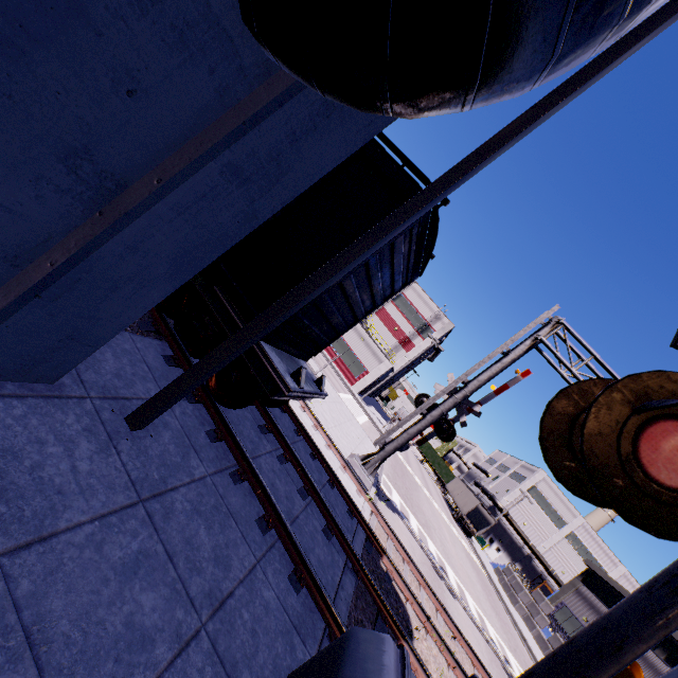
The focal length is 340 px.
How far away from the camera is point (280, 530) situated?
16.4ft

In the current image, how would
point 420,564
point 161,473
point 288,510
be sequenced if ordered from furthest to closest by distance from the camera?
1. point 420,564
2. point 288,510
3. point 161,473

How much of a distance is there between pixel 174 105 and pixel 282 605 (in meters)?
5.14

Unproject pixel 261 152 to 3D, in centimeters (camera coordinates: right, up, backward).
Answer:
(-61, 145, -264)

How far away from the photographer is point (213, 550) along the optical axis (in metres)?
3.74

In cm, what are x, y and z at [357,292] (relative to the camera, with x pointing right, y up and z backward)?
(35, 86, -633)

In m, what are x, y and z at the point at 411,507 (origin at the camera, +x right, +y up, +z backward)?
(4.15, -9.67, -19.39)

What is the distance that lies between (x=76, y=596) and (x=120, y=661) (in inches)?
20.9

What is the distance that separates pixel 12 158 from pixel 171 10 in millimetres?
1206

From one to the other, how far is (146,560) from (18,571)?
997 millimetres

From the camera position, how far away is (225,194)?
2756 millimetres

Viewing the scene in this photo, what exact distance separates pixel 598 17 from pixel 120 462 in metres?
4.77

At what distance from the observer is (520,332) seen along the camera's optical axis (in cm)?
1198

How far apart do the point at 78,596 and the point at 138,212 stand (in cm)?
274

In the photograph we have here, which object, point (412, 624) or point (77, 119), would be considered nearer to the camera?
point (77, 119)

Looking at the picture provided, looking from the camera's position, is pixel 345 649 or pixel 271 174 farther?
pixel 271 174

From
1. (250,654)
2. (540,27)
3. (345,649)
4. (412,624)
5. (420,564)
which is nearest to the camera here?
(540,27)

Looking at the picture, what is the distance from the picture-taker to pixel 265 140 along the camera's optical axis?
257 centimetres

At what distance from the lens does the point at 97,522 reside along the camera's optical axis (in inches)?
111

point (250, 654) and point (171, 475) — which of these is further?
point (171, 475)

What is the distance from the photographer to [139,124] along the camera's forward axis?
216 centimetres

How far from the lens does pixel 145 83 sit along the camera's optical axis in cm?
201

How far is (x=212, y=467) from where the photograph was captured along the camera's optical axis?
15.6 feet
